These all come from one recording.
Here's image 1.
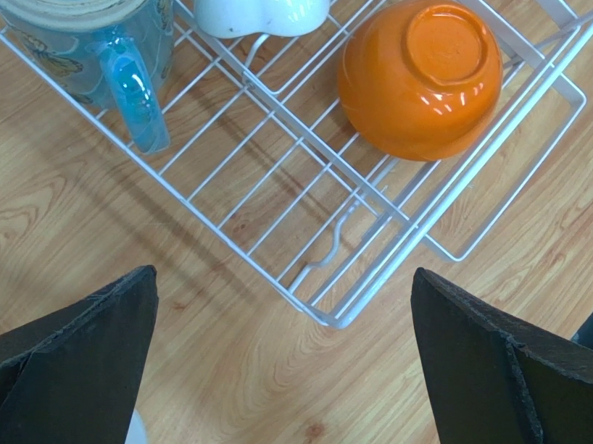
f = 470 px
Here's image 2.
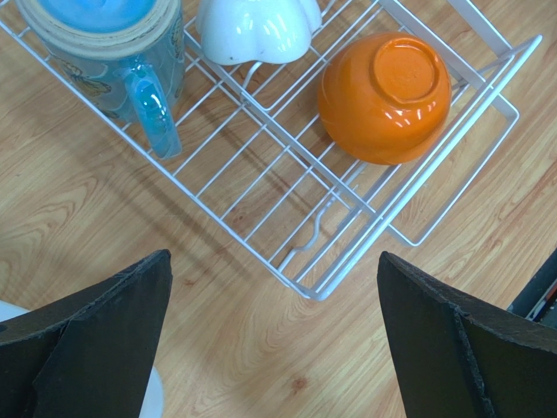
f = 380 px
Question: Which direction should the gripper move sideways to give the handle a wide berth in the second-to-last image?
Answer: right

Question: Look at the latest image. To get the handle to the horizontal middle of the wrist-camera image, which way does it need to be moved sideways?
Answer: right

